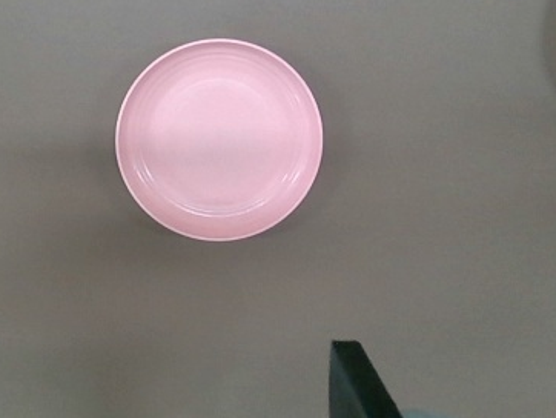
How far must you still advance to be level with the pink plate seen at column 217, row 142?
42.6 cm ahead.
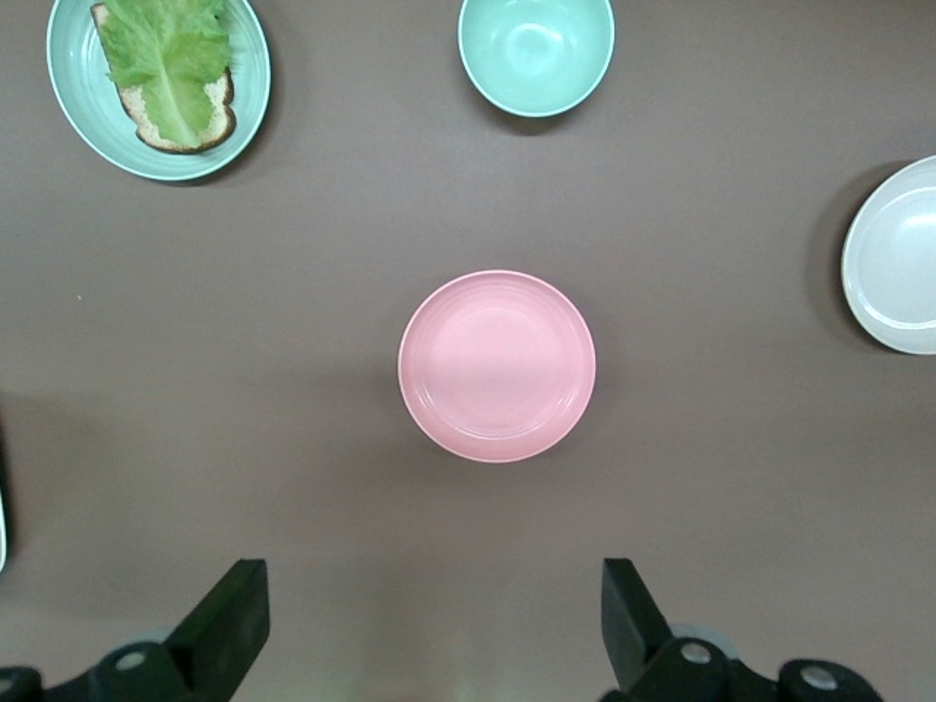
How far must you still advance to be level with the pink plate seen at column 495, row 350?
42.4 cm ahead.
